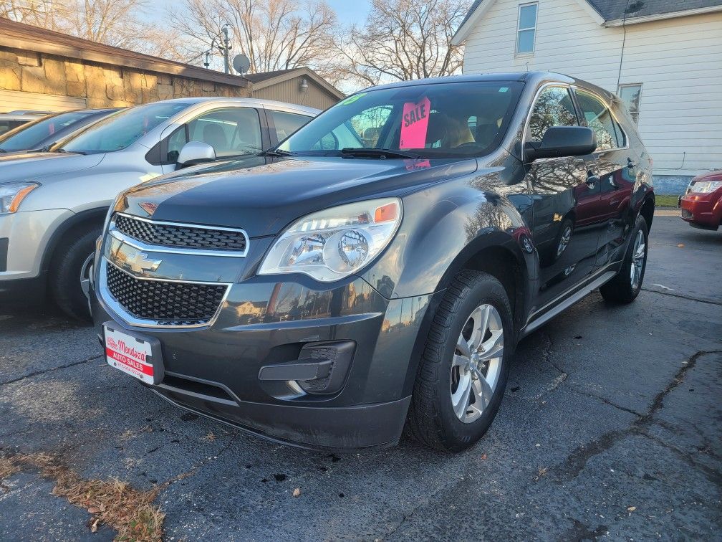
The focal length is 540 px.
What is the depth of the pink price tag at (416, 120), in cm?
302.7
